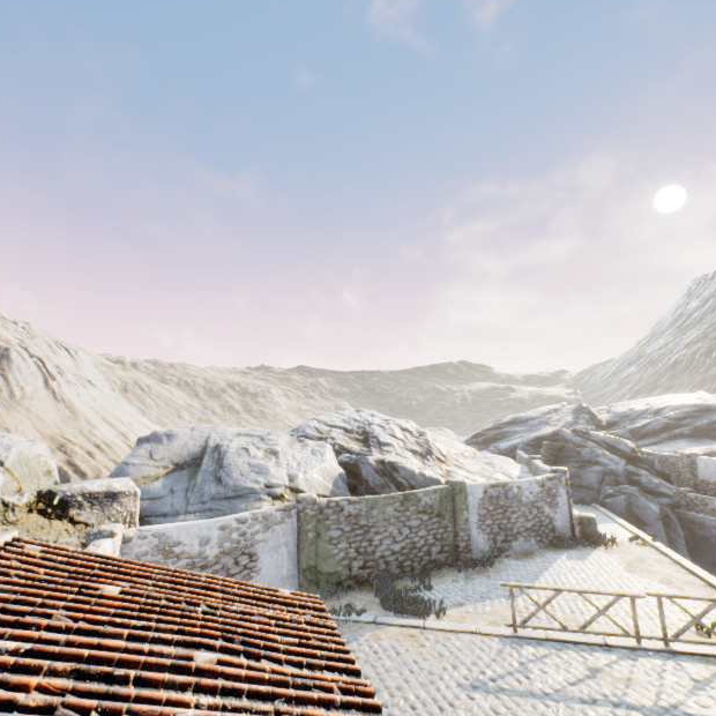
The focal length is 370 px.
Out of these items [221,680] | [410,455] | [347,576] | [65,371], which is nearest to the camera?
[221,680]

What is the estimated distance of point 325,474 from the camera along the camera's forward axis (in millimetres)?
16565

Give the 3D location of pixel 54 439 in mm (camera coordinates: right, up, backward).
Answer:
(-22464, -6114, -27653)

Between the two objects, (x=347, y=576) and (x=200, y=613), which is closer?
(x=200, y=613)

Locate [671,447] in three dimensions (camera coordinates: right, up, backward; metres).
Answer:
(23.61, -6.81, -27.60)

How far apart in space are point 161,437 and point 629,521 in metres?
26.1

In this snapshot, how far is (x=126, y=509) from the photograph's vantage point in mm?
11644

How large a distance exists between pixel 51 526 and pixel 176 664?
9684 mm

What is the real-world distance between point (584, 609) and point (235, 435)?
15.9 meters

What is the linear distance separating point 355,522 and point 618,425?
3115 centimetres

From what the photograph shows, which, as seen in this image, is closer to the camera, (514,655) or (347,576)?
(514,655)

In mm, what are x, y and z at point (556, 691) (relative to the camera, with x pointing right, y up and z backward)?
(4215, -7104, -7839)

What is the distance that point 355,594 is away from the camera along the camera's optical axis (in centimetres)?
1263

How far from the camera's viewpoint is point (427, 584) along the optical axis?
12.6 m

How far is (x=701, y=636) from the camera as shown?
9.46 metres

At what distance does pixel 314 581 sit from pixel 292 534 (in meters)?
1.75

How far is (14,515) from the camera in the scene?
30.7 ft

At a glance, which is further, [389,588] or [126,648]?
[389,588]

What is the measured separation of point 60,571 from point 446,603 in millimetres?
11089

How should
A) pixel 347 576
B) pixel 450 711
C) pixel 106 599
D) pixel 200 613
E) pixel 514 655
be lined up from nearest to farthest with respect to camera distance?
pixel 106 599 → pixel 200 613 → pixel 450 711 → pixel 514 655 → pixel 347 576

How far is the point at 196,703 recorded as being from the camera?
292 centimetres

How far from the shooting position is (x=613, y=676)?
26.9 feet

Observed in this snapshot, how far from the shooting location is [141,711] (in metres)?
2.65
